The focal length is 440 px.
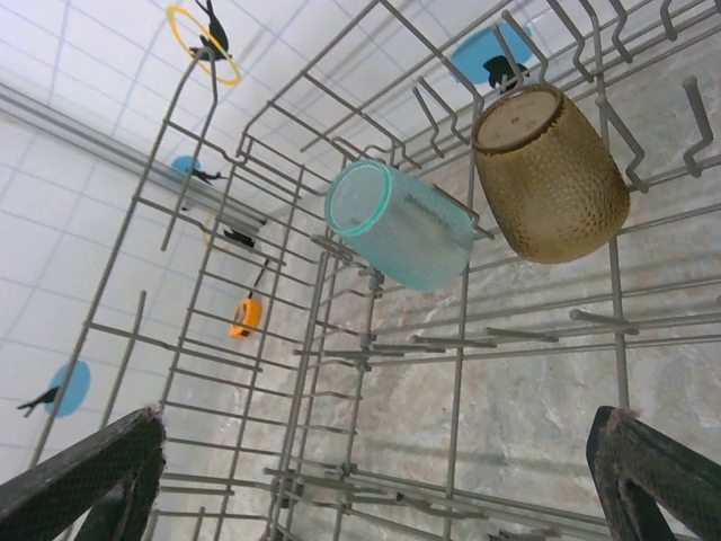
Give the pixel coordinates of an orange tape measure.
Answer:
(245,317)

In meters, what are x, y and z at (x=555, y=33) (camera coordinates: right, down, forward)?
(0.173, -0.215, 0.394)

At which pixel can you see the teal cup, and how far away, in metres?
(400, 227), 0.284 metres

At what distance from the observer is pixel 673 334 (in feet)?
0.817

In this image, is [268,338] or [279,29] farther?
[268,338]

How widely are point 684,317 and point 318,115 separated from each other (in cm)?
46.9

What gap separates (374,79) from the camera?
49.3 centimetres

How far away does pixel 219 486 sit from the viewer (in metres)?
0.584

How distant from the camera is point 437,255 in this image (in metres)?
0.311

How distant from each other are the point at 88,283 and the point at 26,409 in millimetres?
197

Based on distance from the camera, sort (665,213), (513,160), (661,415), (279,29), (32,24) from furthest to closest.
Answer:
(32,24) > (279,29) > (665,213) > (661,415) > (513,160)

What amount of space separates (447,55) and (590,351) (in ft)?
1.051

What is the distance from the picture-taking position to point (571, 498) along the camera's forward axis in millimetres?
257

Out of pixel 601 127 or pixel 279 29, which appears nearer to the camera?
pixel 601 127

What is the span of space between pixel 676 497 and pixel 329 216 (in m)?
0.253

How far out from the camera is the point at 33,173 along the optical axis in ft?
2.185

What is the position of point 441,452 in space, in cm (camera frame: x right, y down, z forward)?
(5.9, 13.9, 33.8)

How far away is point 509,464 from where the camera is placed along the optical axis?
0.293 metres

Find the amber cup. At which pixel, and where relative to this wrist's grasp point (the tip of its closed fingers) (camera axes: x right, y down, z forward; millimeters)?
[552, 174], offset (90, -82, 121)

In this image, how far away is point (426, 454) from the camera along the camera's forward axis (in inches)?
13.73
